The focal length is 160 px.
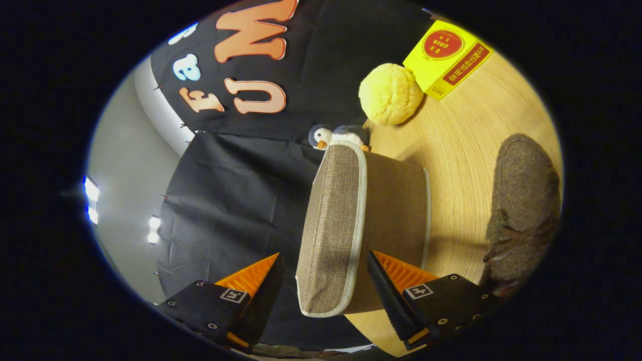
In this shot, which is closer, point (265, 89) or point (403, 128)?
point (403, 128)

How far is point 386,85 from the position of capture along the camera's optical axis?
24.1 centimetres

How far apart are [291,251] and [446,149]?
908mm

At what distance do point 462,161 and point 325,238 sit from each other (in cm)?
21.7

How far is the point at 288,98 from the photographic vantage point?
0.646 m

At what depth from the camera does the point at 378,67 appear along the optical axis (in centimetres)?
24.6

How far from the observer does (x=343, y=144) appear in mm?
189

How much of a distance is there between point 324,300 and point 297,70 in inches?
28.61

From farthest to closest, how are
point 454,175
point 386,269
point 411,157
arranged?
1. point 411,157
2. point 454,175
3. point 386,269

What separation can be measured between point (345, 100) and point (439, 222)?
64.4cm

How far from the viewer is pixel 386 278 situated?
0.093 meters

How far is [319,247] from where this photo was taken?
6.08 inches

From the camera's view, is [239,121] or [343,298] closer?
[343,298]

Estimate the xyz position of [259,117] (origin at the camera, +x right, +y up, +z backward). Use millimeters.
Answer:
(-397, 473, -836)

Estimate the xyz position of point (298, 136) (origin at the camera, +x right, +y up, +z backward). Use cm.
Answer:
(-17.9, 37.4, -99.5)

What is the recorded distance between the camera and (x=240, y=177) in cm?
100.6

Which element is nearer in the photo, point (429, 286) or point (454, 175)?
point (429, 286)

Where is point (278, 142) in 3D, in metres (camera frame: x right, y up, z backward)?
(-0.324, 0.348, -1.051)

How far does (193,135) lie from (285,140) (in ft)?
3.467

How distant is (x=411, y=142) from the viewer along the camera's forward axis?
12.09 inches

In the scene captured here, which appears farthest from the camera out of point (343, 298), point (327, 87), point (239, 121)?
point (239, 121)

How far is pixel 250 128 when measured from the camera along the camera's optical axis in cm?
97.7

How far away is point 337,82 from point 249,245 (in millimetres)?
1035
